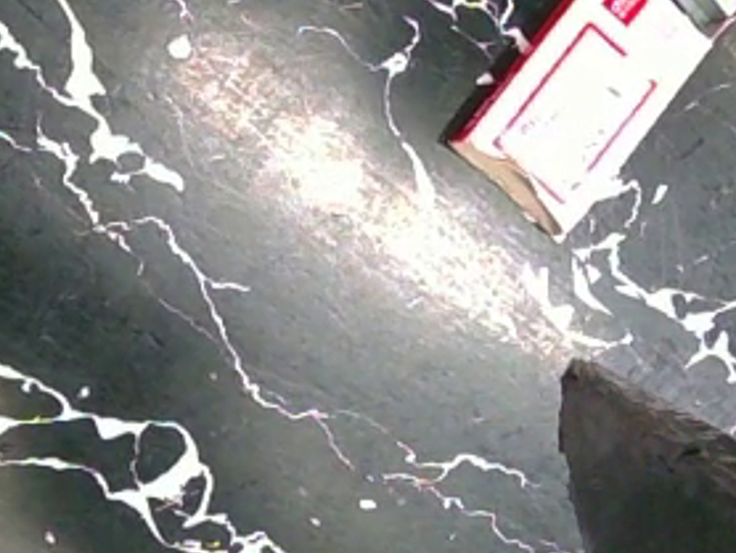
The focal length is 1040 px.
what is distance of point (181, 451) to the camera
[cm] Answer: 27.2 centimetres
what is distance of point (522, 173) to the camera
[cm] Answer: 28.0 centimetres
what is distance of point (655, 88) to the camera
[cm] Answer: 28.7 centimetres
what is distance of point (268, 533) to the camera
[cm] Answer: 28.1 centimetres
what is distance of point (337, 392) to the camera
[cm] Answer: 28.2 centimetres
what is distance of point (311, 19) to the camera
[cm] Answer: 27.0 centimetres
